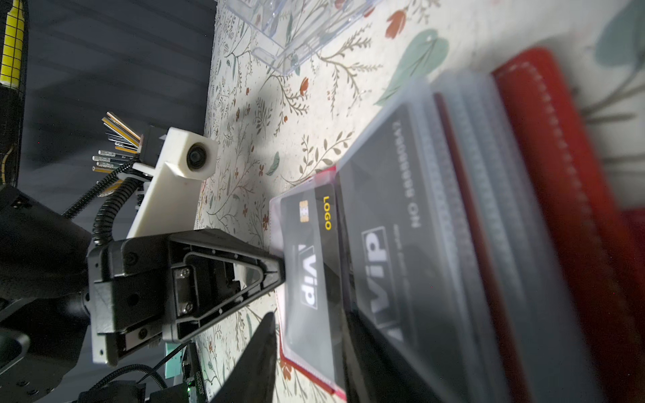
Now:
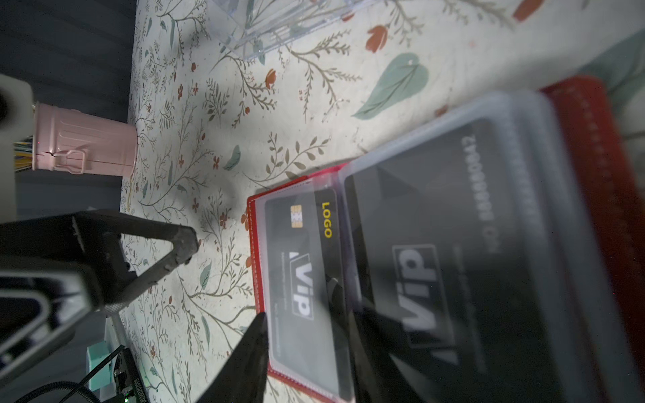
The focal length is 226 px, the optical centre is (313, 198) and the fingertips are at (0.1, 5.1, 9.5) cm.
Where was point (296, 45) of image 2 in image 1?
[325, 51]
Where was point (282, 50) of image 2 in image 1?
[313, 59]
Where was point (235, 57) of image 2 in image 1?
[278, 74]
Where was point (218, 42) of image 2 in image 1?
[265, 66]
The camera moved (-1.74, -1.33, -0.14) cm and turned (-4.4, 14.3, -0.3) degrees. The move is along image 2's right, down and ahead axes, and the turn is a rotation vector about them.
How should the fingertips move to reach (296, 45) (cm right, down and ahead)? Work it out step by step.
Match in image 1: (325, 51)
Lens distortion: small
With the camera's turn undone = (325, 51) rotated by (4.4, -14.3, 0.3) degrees = (268, 22)
Parallax in x = 268 - 296 = -28 px
Pixels from centre = 268 - 313 = -45 px
Depth = (focal length * move right - pixels from centre * move ahead) / parallax = (226 * (-1.74) - (-45) * (-0.14)) / (-28) = (-393.24 - 6.3) / (-28) = -399.54 / (-28) = 14.3 cm
Right of the camera ≈ -1.0 cm
Down from the camera ≈ -9.1 cm
Offset = (right, down, depth) - fingertips = (-1.0, -9.1, 14.3) - (0.1, 5.1, 9.5) = (-1.1, -14.2, 4.8) cm
Between the fingers? no
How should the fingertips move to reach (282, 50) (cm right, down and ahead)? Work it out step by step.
Match in image 1: (313, 59)
Lens distortion: small
With the camera's turn undone = (313, 59) rotated by (4.4, -14.3, 0.3) degrees = (255, 29)
Parallax in x = 255 - 282 = -27 px
Pixels from centre = 255 - 313 = -58 px
Depth = (focal length * move right - pixels from centre * move ahead) / parallax = (226 * (-1.74) - (-58) * (-0.14)) / (-27) = (-393.24 - 8.12) / (-27) = -401.36 / (-27) = 14.9 cm
Right of the camera ≈ -2.0 cm
Down from the camera ≈ -9.1 cm
Offset = (right, down, depth) - fingertips = (-2.0, -9.1, 14.9) - (0.1, 5.1, 9.5) = (-2.1, -14.2, 5.4) cm
Between the fingers? no
